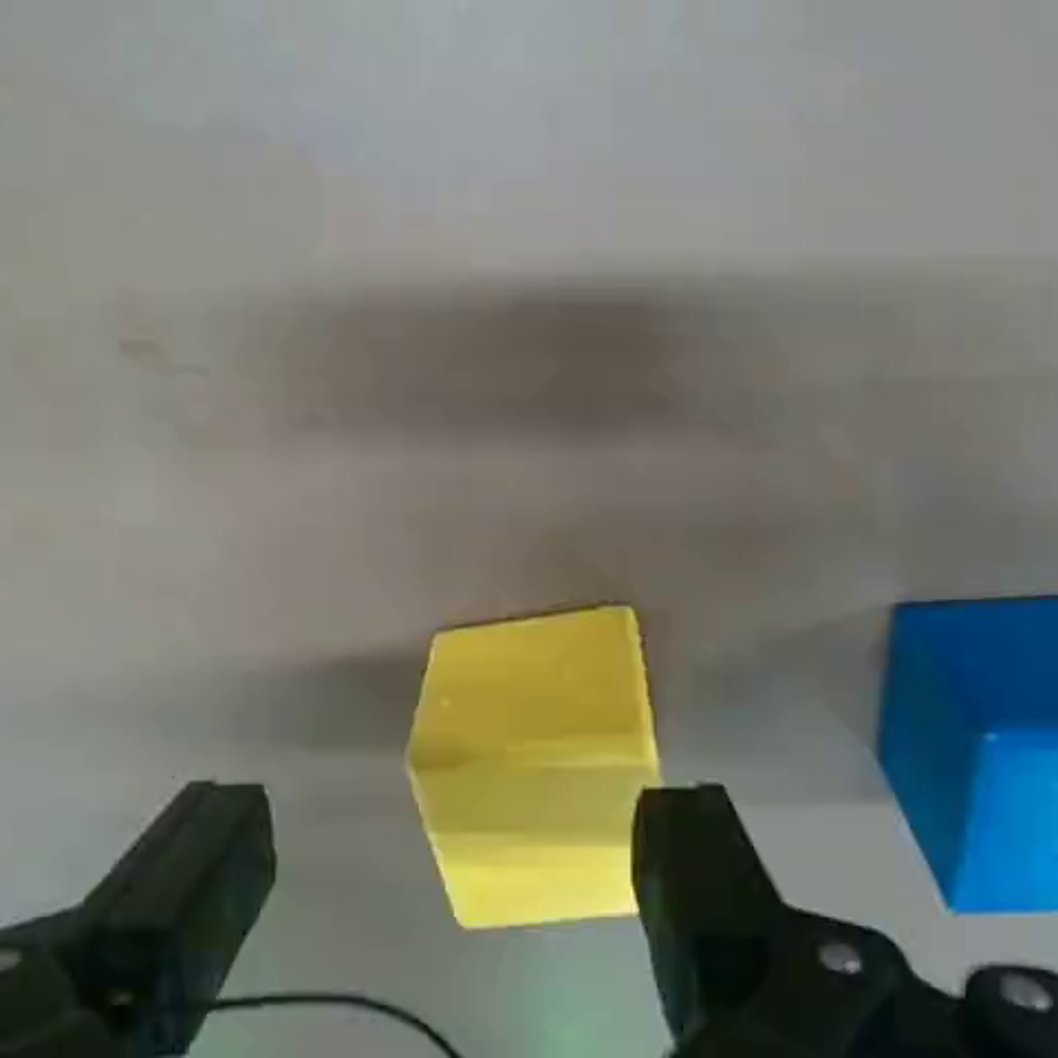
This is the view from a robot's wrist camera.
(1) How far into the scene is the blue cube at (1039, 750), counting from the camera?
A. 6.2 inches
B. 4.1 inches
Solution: A. 6.2 inches
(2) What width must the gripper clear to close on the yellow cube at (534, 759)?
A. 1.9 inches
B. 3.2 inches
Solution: A. 1.9 inches
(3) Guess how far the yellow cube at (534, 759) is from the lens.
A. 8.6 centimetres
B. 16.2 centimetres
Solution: B. 16.2 centimetres
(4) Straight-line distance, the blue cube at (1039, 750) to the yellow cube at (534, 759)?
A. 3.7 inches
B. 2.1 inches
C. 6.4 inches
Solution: A. 3.7 inches
